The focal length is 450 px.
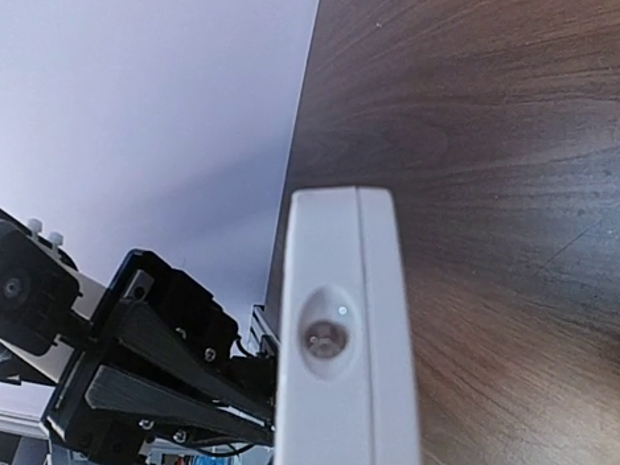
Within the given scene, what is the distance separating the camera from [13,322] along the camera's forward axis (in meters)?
0.130

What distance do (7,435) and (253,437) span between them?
37.21 inches

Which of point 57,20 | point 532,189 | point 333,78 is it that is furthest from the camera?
point 57,20

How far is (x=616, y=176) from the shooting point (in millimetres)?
168

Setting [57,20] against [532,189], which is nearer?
[532,189]

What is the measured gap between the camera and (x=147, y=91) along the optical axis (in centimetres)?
69.2

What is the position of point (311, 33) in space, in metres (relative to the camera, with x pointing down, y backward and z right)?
(-0.359, -0.758, 0.000)

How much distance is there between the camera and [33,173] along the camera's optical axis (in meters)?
0.653

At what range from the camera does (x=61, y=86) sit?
2.121ft

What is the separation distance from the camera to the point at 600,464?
0.149 metres

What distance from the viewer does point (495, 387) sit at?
0.737 ft

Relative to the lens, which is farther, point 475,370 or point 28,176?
point 28,176

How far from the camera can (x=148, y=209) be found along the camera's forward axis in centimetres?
72.0

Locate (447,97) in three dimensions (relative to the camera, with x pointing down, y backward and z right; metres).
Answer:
(-0.099, -0.308, 0.100)

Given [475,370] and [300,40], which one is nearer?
[475,370]

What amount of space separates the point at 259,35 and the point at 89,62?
30.0 centimetres

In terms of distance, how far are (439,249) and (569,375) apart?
0.136 meters

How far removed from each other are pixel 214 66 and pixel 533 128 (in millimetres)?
615

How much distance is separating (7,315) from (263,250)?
0.658 meters

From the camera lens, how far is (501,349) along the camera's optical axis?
0.741ft

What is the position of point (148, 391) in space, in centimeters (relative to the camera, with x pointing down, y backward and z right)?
(6.2, -15.9, -6.3)

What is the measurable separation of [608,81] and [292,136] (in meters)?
0.568

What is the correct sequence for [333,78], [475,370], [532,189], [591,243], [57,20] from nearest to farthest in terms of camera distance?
[591,243] < [532,189] < [475,370] < [333,78] < [57,20]
